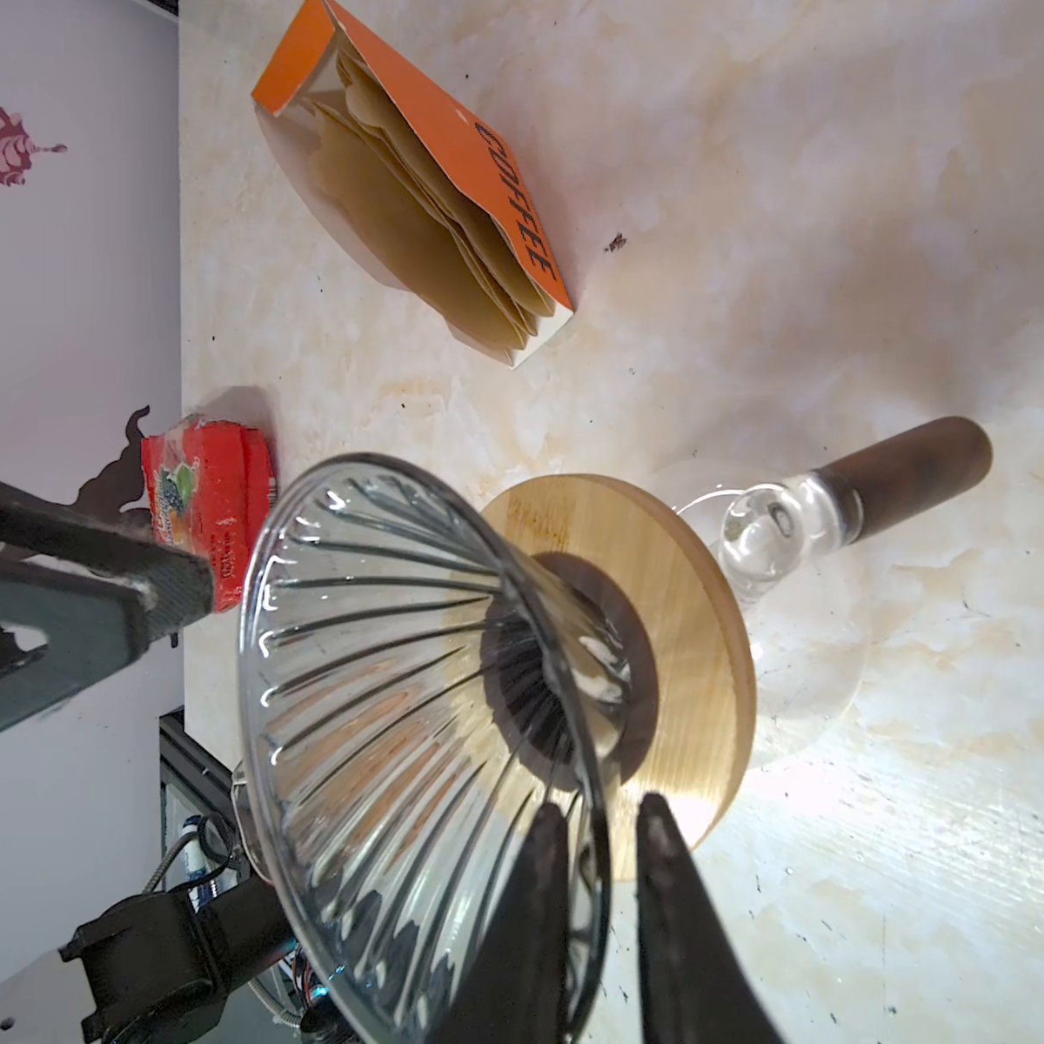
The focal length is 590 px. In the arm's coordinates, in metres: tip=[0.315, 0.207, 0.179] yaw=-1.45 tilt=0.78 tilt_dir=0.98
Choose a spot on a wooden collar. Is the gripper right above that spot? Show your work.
Wooden collar: at (691, 633)
Going straight down, the gripper lands at: (719, 736)
Offset right in the image ≈ -0.007 m
Offset up in the image ≈ 0.021 m
Image right, in the arm's axes = (cos(yaw), sin(yaw)) = (cos(-1.45), sin(-1.45)) = (0.121, -0.993)
Image up, in the arm's axes = (-sin(yaw), cos(yaw)) = (0.993, 0.121)
Move = offset right · image right + offset up · image up = -0.007 · (0.121, -0.993) + 0.021 · (0.993, 0.121) = (0.020, 0.009) m
New position = tip + move = (0.315, 0.207) + (0.020, 0.009) = (0.335, 0.216) m
Length of the move = √(0.020² + 0.009²) = 0.022 m
Lined up (within 0.02 m)? 0.022 ≥ 0.02, so no
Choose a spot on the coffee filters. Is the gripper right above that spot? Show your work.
Coffee filters: at (384, 198)
Going straight down, the gripper lands at: (719, 736)
Offset right in the image ≈ -0.172 m
Offset up in the image ≈ 0.177 m
Image right, in the arm's axes = (cos(yaw), sin(yaw)) = (cos(-1.45), sin(-1.45)) = (0.121, -0.993)
Image up, in the arm's axes = (-sin(yaw), cos(yaw)) = (0.993, 0.121)
Move = offset right · image right + offset up · image up = -0.172 · (0.121, -0.993) + 0.177 · (0.993, 0.121) = (0.155, 0.192) m
New position = tip + move = (0.315, 0.207) + (0.155, 0.192) = (0.470, 0.399) m
Length of the move = √(0.155² + 0.192²) = 0.247 m
Lined up (within 0.02 m)? 0.247 ≥ 0.02, so no
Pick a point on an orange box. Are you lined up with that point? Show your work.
Orange box: at (511, 216)
Going straight down, the gripper lands at: (719, 736)
Offset right in the image ≈ -0.141 m
Offset up in the image ≈ 0.179 m
Image right, in the arm's axes = (cos(yaw), sin(yaw)) = (cos(-1.45), sin(-1.45)) = (0.121, -0.993)
Image up, in the arm's axes = (-sin(yaw), cos(yaw)) = (0.993, 0.121)
Move = offset right · image right + offset up · image up = -0.141 · (0.121, -0.993) + 0.179 · (0.993, 0.121) = (0.161, 0.162) m
New position = tip + move = (0.315, 0.207) + (0.161, 0.162) = (0.476, 0.369) m
Length of the move = √(0.161² + 0.162²) = 0.228 m
Lined up (within 0.02 m)? 0.228 ≥ 0.02, so no
